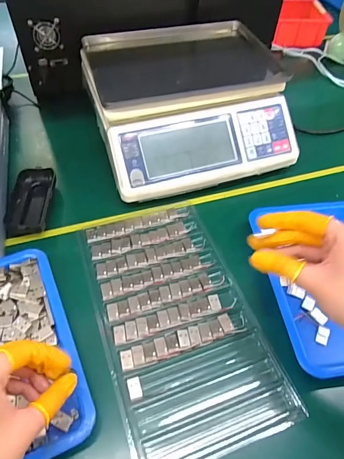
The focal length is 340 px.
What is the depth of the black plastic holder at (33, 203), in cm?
47.3
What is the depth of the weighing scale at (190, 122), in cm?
54.5
